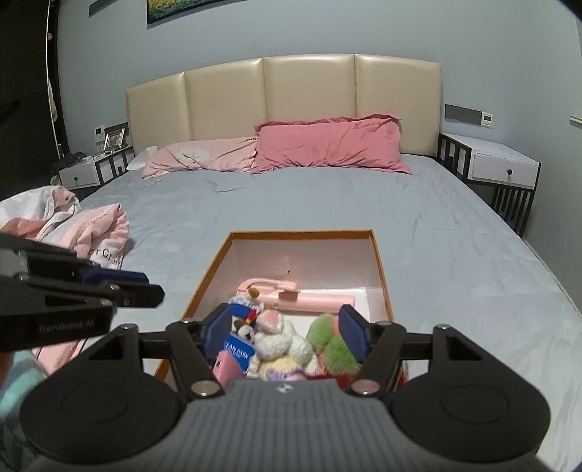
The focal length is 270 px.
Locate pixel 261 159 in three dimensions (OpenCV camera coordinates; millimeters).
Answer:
(-109, -383, 1187)

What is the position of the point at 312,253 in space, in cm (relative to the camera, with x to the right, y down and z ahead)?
(4.1, 1.4, 41.4)

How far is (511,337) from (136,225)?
986 mm

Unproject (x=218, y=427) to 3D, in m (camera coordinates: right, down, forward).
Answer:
(-0.013, 0.036, 0.043)

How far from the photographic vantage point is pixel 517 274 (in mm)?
441

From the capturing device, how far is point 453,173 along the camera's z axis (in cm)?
117.3

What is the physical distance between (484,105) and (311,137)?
111.0cm

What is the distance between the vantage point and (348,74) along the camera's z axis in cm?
118.0

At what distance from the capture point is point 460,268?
0.489m

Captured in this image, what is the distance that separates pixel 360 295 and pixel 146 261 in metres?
0.487

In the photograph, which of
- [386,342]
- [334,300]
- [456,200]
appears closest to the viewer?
[386,342]

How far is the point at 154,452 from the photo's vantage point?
34 millimetres

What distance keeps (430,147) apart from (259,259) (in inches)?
52.33

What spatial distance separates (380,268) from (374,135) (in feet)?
3.494

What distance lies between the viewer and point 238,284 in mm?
447

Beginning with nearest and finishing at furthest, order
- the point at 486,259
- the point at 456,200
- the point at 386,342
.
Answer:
the point at 386,342
the point at 486,259
the point at 456,200

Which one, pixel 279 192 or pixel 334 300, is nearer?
pixel 334 300

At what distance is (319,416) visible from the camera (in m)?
0.047

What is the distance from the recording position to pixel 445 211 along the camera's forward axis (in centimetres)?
72.3

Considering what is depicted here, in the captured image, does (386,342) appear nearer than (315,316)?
Yes

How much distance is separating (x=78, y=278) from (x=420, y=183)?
1.057 metres

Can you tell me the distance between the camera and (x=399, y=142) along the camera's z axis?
1.311 meters

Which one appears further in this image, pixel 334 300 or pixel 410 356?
pixel 334 300
